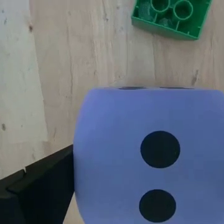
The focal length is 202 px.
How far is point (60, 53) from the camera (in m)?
0.159
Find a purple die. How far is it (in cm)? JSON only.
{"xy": [158, 158], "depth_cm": 8.7}
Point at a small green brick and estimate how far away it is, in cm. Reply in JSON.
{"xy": [171, 15], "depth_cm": 13.6}
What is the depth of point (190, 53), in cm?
15.8
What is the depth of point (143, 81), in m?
0.162
